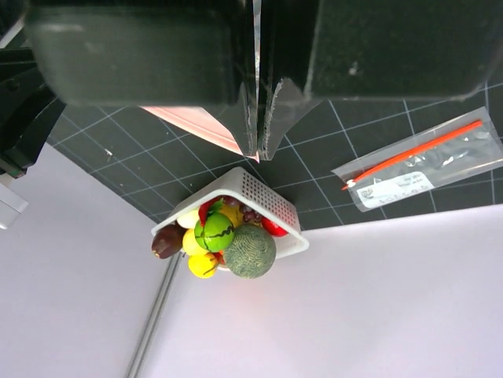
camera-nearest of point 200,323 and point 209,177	Point 209,177.
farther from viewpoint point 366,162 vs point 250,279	Point 250,279.
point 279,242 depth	748 mm.
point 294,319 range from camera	729 mm.
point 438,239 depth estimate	656 mm.
